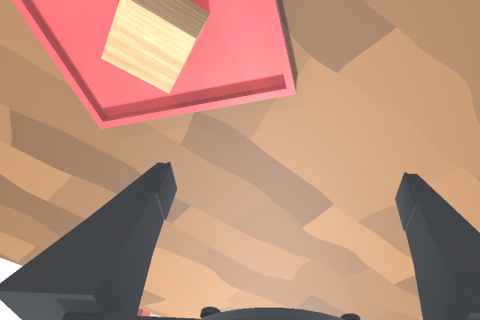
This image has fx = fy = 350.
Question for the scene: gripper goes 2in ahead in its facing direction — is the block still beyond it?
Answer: Yes.
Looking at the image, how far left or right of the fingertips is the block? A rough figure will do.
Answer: For the block: 3in to the left.
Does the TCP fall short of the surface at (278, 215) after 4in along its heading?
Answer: Yes.
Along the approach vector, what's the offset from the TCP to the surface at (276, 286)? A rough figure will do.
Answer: The surface at (276, 286) is 6in ahead.
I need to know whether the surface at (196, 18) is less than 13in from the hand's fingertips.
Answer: Yes.
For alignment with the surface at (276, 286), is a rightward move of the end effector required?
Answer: No.
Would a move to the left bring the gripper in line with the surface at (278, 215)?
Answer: Yes.
